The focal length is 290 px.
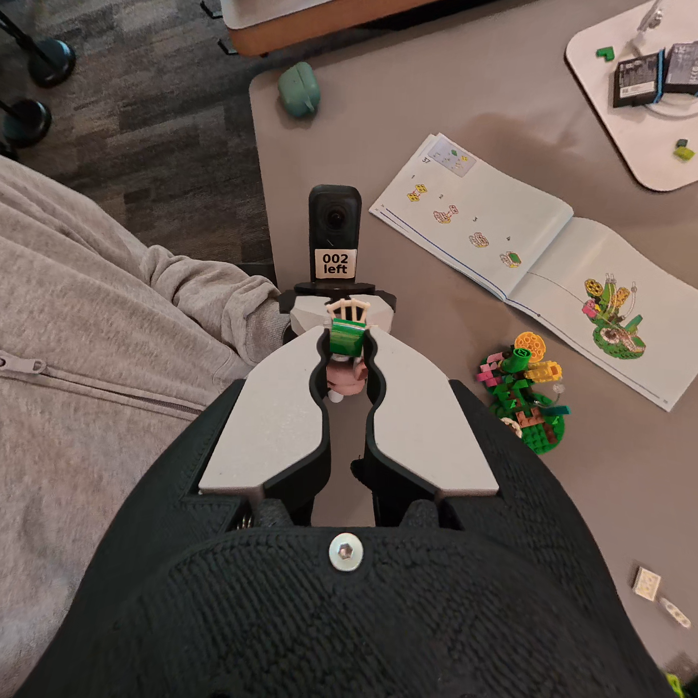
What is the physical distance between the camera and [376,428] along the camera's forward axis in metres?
0.08

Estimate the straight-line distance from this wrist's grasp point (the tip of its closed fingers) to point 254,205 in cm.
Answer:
124.0

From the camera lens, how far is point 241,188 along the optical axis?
1198mm

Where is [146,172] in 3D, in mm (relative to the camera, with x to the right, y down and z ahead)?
(-881, -769, 1275)

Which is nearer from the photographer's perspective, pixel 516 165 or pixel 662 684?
pixel 662 684

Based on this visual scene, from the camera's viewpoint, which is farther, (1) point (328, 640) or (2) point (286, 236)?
(2) point (286, 236)

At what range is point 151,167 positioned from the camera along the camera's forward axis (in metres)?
1.27

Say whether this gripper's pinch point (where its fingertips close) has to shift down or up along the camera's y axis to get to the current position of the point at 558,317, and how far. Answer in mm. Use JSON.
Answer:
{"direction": "up", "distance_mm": 26}

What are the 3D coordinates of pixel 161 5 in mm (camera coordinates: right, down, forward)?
(-889, -1631, 1392)

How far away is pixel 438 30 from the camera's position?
1.264ft

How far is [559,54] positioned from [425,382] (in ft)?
1.69

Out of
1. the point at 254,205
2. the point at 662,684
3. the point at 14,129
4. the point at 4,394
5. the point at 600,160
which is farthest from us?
the point at 14,129

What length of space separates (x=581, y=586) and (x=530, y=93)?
50.4cm

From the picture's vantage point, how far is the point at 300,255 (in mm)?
373

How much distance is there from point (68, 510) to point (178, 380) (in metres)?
0.11

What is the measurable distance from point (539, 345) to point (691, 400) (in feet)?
0.54

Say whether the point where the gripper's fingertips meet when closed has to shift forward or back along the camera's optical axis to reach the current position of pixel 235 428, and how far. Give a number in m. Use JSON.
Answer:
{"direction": "back", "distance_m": 0.067}

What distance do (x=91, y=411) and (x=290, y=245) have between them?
0.27m

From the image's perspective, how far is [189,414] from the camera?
25.4cm

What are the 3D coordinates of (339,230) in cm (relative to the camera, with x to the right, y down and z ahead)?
(-0.9, -10.5, 25.8)

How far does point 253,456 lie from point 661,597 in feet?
1.44

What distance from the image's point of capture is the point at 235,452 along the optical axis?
72 millimetres

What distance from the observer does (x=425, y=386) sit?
9.3 centimetres

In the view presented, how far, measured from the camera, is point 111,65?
1.39 meters

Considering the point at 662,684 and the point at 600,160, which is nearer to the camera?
the point at 662,684

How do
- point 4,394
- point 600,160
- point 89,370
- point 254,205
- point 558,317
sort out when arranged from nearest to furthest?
point 4,394 → point 89,370 → point 558,317 → point 600,160 → point 254,205

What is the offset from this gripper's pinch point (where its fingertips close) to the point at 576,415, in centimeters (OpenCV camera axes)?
(24.1, 7.9, 16.5)
